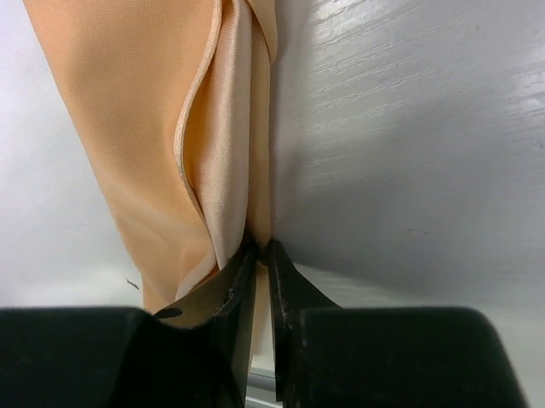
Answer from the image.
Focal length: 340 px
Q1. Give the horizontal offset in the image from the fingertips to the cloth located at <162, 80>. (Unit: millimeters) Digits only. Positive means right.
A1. -33

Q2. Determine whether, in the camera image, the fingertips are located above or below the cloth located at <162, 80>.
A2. below

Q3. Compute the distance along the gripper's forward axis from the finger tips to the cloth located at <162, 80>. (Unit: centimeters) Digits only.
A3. 2.7

